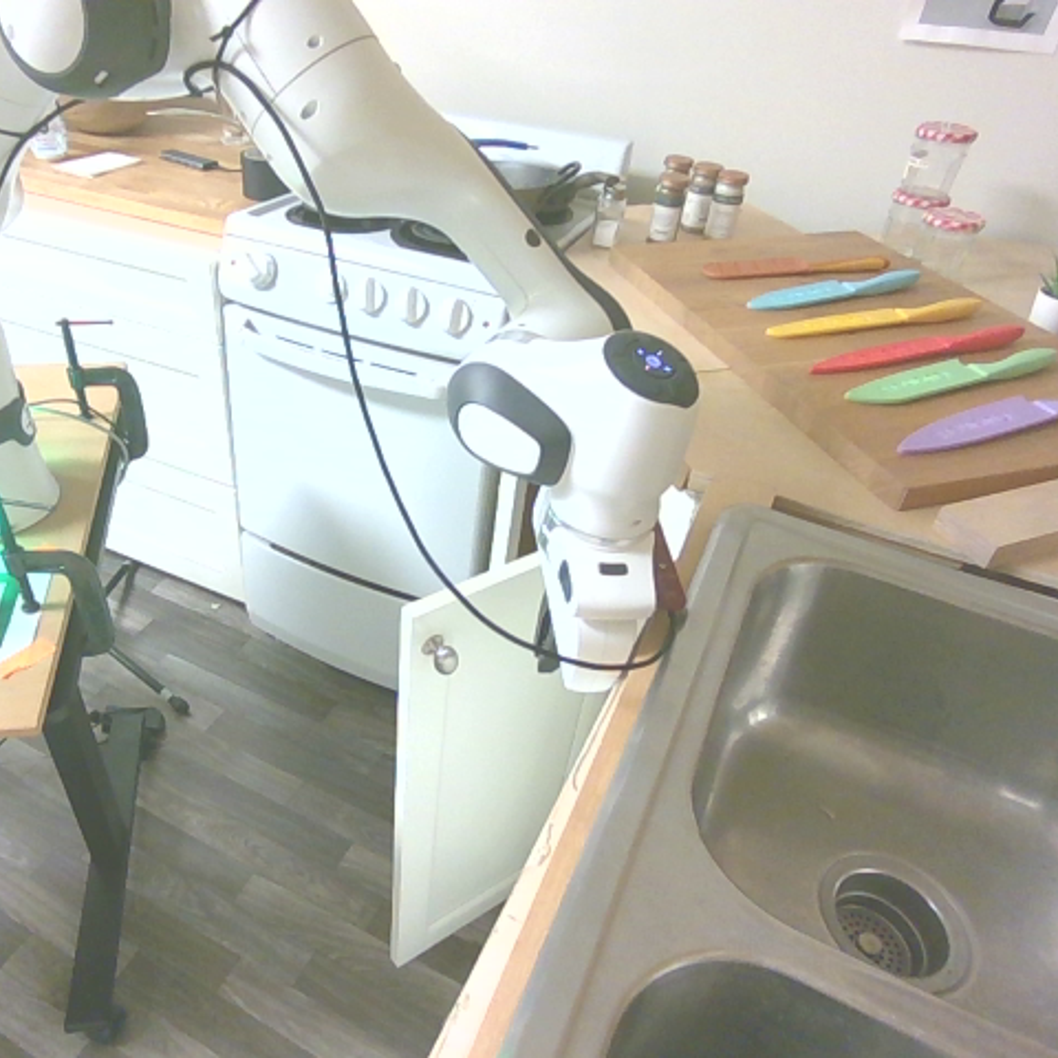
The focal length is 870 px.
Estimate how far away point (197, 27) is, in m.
0.561
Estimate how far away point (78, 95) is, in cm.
57.5
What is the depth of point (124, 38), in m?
0.546
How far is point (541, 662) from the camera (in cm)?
79.4
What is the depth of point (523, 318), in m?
0.658
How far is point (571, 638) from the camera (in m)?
0.680
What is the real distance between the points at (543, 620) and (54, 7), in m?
0.588
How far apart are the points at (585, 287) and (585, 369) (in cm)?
13.1
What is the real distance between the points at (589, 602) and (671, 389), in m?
0.163
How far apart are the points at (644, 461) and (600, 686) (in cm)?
19.1
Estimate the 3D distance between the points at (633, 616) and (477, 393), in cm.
19.7
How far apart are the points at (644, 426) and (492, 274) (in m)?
0.204
